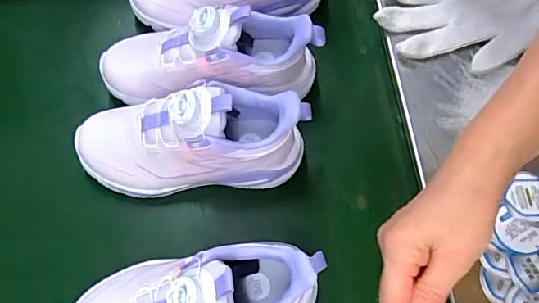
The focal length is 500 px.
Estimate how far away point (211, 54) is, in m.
0.437
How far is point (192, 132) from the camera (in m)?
0.400
